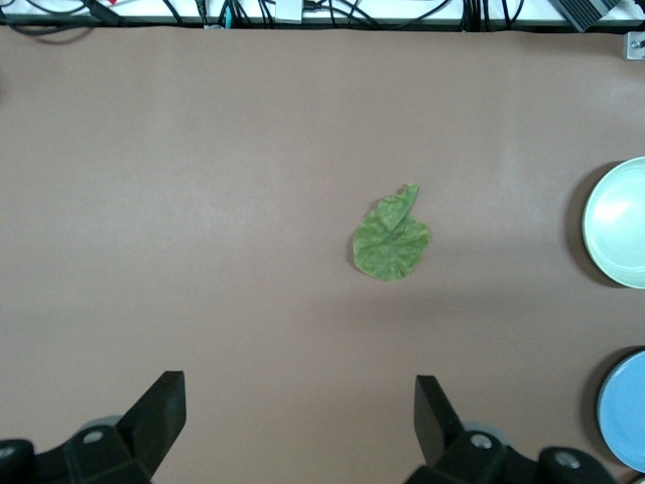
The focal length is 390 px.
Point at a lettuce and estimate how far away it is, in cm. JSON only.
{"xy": [390, 239], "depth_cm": 58.7}
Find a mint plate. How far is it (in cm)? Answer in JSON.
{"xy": [621, 223], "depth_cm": 60.4}
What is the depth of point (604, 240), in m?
0.602
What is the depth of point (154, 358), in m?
0.581
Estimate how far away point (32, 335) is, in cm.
57.2
